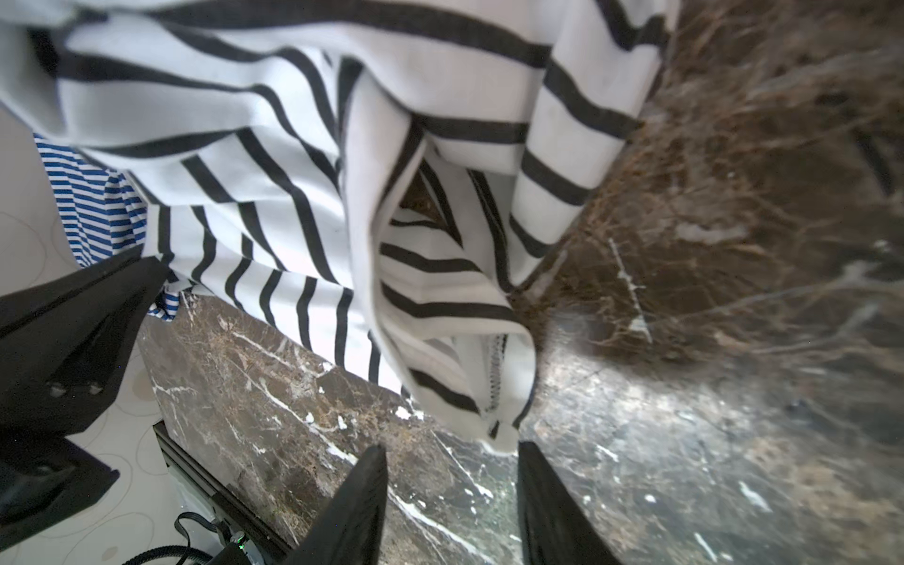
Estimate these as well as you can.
In the gripper's frame, the striped cloth at x=101, y=208 sits relative to its pointing line, up or down, at 1.3 centimetres up.
To bring the tool in line with the striped cloth at x=101, y=208, nudge it left.
Along the gripper's pointing direction, the striped cloth at x=101, y=208 lies ahead of the fingertips by 22.1 centimetres.
